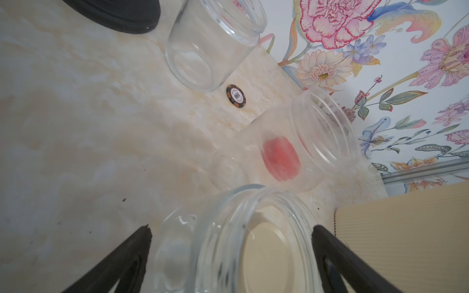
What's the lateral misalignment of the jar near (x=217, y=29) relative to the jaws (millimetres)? left: 13
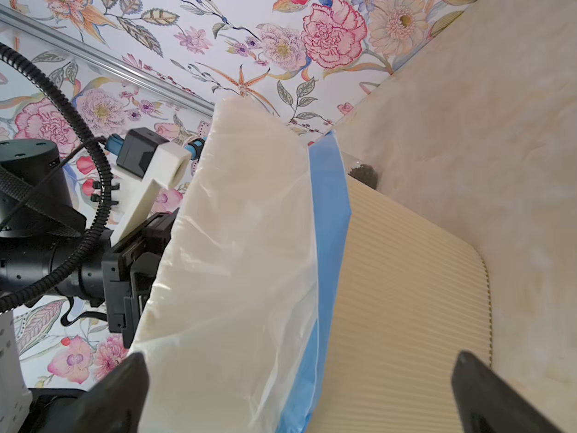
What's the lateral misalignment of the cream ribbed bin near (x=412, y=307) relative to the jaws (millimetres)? right: 88
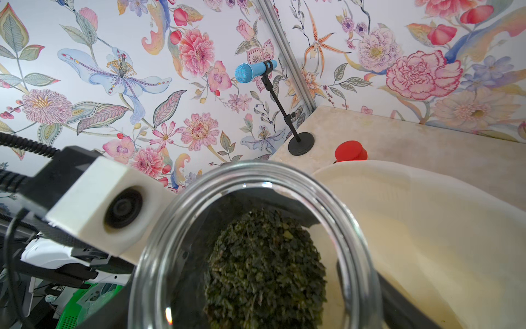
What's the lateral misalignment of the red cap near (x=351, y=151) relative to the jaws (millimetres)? right: 232
